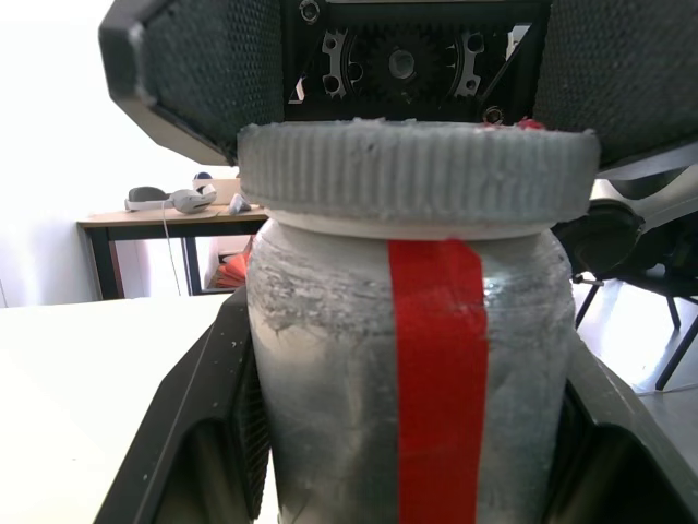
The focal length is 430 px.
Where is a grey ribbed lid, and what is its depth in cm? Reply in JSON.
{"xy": [406, 171], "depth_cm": 5.4}
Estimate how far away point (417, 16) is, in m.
0.100
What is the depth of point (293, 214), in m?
0.060
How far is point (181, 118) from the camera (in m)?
0.058
